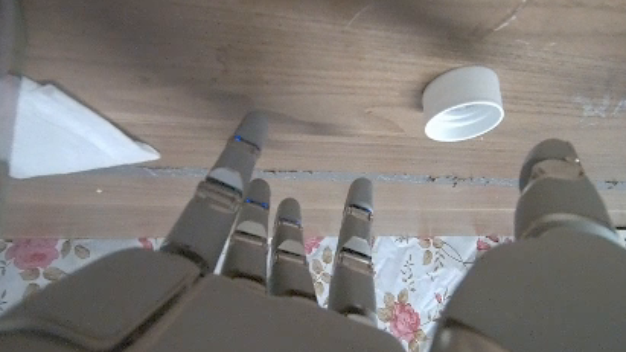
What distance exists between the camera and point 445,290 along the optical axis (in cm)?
55.1

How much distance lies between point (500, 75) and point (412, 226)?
0.34m

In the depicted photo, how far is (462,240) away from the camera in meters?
0.58

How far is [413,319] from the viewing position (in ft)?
1.74

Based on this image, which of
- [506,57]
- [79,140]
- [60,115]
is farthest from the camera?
[79,140]

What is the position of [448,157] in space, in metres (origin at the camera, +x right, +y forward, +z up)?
(0.104, 0.254, 0.012)

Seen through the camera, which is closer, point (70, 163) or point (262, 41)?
point (262, 41)

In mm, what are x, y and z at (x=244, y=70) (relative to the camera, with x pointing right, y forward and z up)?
(-30, 160, 42)

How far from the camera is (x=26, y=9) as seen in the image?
0.427ft

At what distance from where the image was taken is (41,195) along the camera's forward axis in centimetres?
31.1

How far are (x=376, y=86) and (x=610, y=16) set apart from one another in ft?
0.31

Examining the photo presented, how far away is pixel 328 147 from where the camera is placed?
233mm

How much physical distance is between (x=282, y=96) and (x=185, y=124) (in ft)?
0.21

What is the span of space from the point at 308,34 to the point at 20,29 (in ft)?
0.32

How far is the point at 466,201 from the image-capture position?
0.37 meters

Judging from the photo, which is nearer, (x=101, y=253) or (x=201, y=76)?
(x=201, y=76)

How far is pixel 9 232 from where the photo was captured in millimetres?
430

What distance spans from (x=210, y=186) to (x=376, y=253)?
1.525 feet

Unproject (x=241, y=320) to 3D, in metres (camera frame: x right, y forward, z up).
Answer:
(-0.014, 0.064, -0.026)

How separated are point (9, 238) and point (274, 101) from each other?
1.578ft

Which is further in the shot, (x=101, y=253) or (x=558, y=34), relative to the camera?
(x=101, y=253)

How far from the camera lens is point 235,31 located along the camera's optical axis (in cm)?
13.9

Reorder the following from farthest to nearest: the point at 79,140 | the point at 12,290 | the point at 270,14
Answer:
the point at 12,290 → the point at 79,140 → the point at 270,14
